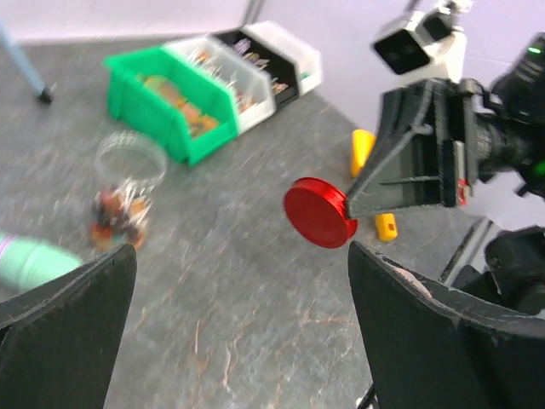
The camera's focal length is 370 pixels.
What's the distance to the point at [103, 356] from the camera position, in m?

0.111 m.

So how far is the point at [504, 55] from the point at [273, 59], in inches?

16.2 in.

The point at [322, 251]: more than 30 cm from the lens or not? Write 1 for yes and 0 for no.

1

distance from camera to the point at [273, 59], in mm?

742 mm.

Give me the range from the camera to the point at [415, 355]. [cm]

9.4 cm.

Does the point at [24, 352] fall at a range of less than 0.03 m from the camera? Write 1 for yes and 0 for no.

0

